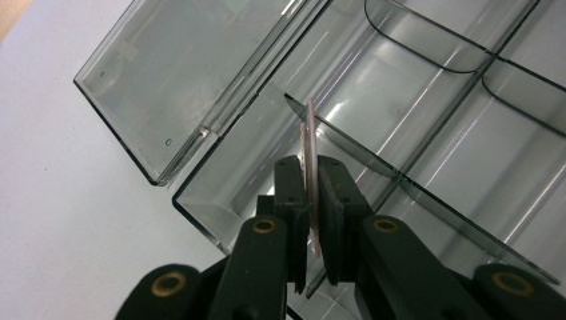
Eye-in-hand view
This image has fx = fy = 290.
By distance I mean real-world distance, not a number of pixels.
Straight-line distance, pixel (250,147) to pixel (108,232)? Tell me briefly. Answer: Around 9.5 cm, point to point.
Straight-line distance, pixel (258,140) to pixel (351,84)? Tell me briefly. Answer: Around 5.4 cm, point to point.
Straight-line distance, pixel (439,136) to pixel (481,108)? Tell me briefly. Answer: Around 2.2 cm, point to point.
